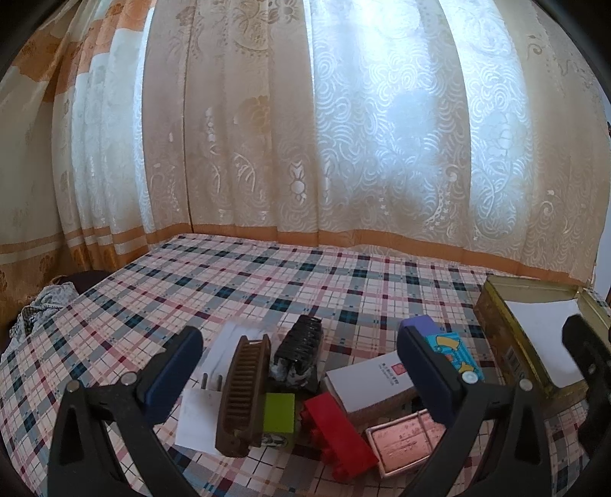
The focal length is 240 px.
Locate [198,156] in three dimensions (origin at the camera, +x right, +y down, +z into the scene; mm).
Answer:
(-216, -225, 430)

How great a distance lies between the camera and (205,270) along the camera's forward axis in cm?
36.9

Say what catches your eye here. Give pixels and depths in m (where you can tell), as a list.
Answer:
- green block (279, 415): 0.126 m
- pink tin (405, 440): 0.110 m
- blue patterned box (455, 358)
- brown comb (243, 394): 0.127 m
- gold tin (493, 314): 0.199 m
- red brick (338, 436): 0.111 m

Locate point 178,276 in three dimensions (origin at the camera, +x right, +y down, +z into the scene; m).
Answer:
(-0.198, 0.024, 0.347)

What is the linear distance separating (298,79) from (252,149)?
0.16 metres

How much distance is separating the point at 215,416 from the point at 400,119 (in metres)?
0.46

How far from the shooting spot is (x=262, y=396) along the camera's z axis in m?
0.13

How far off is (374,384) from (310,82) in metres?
0.41

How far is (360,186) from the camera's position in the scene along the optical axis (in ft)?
1.27

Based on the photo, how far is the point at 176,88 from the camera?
0.36 meters

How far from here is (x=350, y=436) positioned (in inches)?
4.33

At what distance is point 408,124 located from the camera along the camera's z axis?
1.018ft

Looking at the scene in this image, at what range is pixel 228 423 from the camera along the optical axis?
0.11 meters

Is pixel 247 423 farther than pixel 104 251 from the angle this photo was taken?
No

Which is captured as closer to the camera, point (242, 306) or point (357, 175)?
point (242, 306)

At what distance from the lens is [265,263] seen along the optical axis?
0.39 m

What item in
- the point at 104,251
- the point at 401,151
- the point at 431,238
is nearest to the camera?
the point at 401,151

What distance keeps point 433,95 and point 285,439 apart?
17.97 inches
